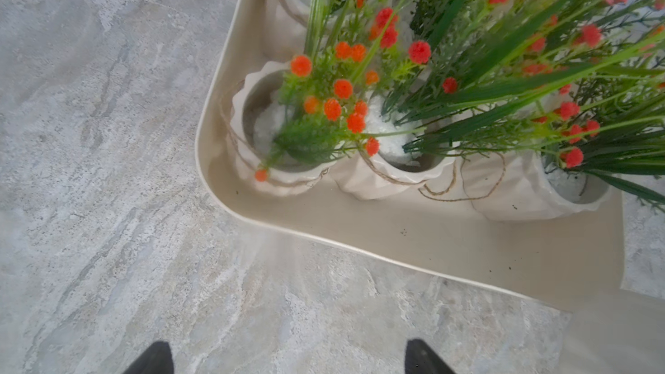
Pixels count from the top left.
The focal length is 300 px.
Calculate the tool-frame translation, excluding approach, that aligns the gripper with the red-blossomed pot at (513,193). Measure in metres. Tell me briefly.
Go 0.203 meters to the right and 0.047 meters down.
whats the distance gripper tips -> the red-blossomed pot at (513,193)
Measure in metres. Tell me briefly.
0.274 meters in a straight line.
